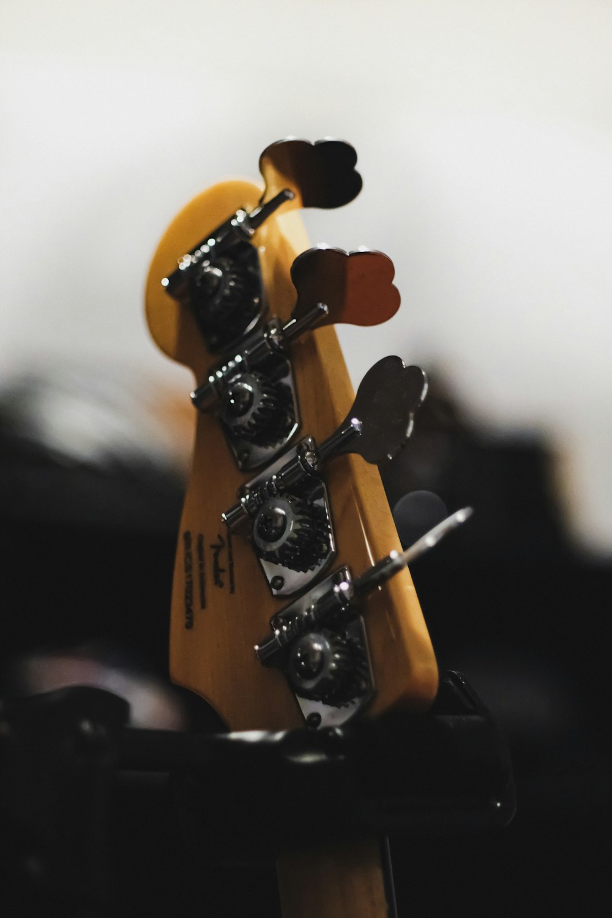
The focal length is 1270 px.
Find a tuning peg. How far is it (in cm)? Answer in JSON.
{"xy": [333, 626], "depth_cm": 40.9}
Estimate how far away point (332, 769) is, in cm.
36.8
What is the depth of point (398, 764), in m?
0.373
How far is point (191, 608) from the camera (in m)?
0.459
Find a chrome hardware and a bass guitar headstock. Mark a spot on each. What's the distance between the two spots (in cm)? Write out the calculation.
Chrome hardware: pixel (306, 482), depth ≈ 43.1 cm
Bass guitar headstock: pixel (284, 456), depth ≈ 44.3 cm
Gap in the image plane ≈ 1.2 cm
Depth gap = 44.3 - 43.1 = 1.2 cm
Straight-line distance = sqrt(gap in the image plane^2 + depth gap^2) = sqrt(1.2^2 + 1.2^2) = 1.7 cm
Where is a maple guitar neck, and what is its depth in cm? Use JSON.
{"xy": [234, 567], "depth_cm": 45.3}
